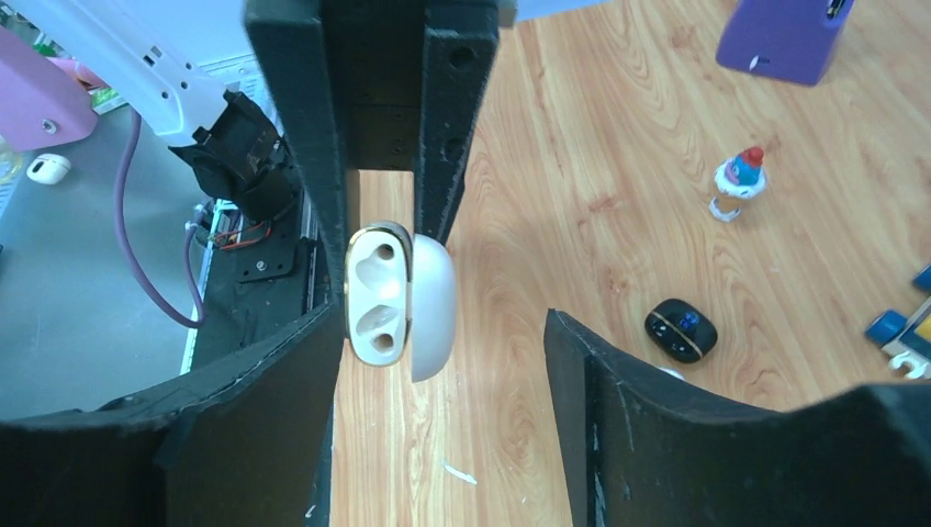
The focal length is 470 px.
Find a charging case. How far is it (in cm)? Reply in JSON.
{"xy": [399, 286], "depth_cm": 16.6}
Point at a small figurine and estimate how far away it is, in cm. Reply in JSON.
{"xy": [738, 175], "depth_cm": 39.9}
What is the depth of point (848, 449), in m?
0.04
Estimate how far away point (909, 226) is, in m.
0.41
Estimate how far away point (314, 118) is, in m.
0.15
